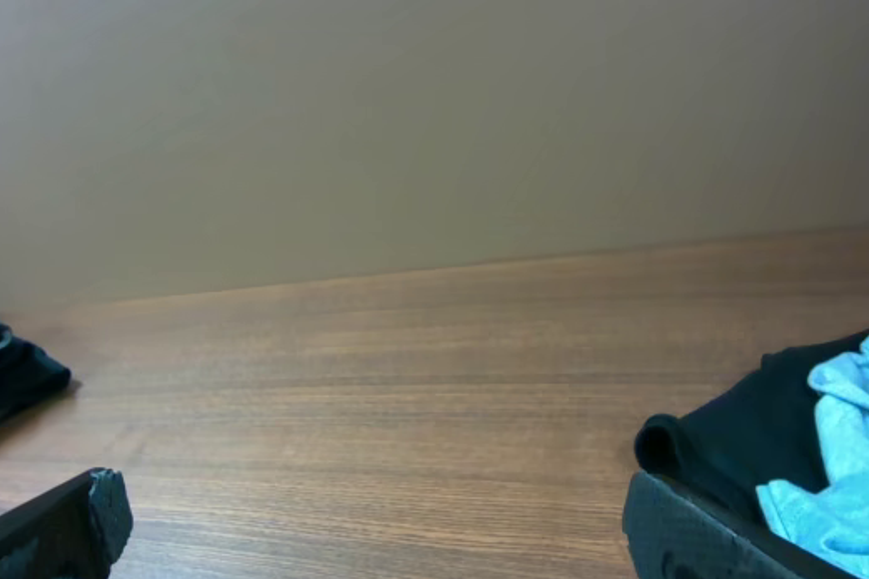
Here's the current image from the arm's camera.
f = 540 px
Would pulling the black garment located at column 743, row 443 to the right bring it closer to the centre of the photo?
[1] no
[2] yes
[1] no

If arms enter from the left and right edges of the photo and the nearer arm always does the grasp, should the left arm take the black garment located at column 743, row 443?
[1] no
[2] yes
[1] no

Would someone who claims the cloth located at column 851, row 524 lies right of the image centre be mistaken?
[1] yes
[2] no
[2] no

